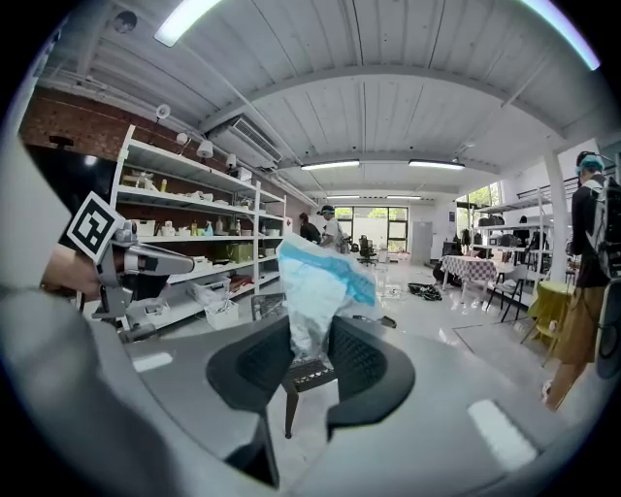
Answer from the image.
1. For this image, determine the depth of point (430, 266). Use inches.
It's roughly 179.8 inches from the lens.
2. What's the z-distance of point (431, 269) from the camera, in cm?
About 421.8 centimeters from the camera.
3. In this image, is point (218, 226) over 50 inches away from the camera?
yep
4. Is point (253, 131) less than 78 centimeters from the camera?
nope
